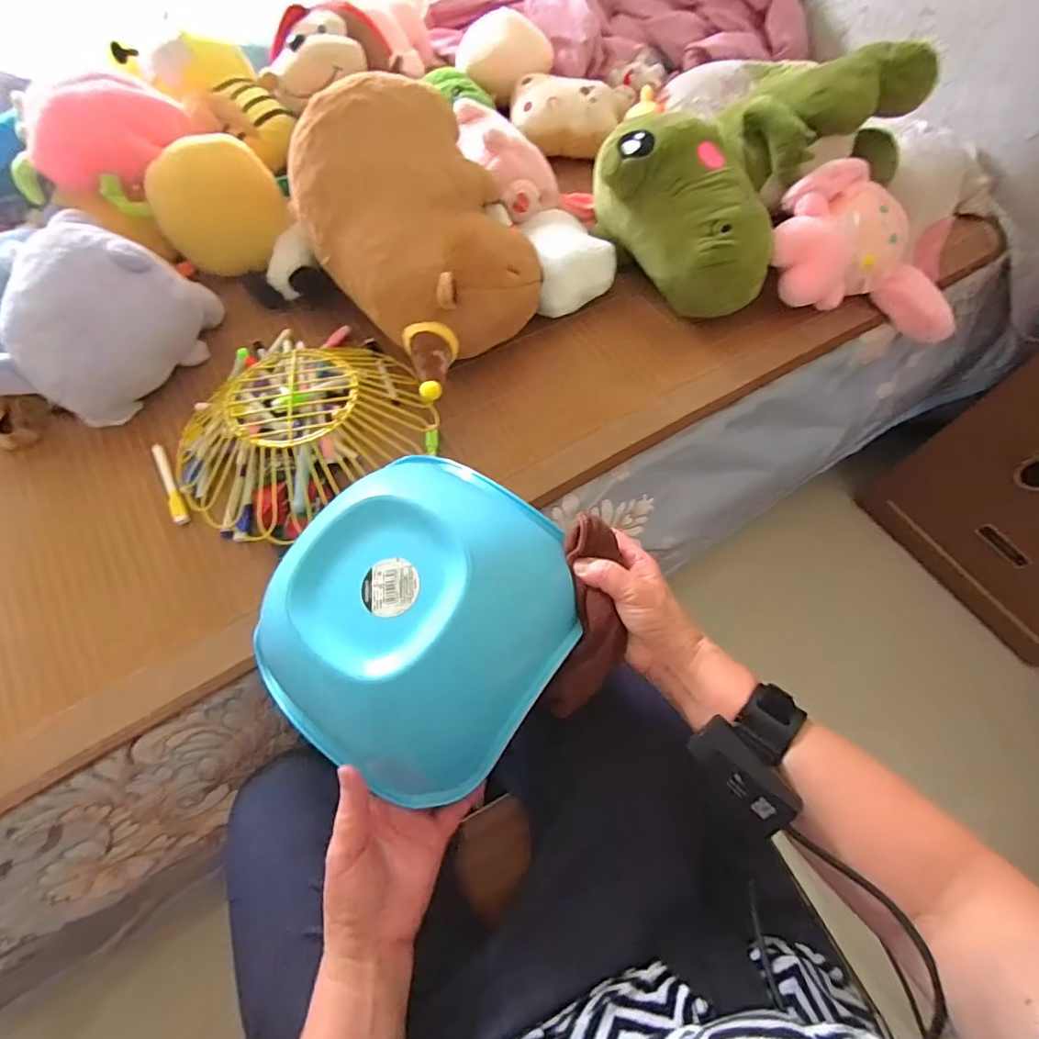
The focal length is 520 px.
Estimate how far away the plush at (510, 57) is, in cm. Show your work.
Edge pixels: (482, 15), (547, 74)
True size: about 14.7 cm
Size in the image = sqrt((547 - 482)^2 + (74 - 15)^2) = 88 px
Depth = focal length * true size / size in the image = 520 * 14.7 / 88 = 86.9 cm
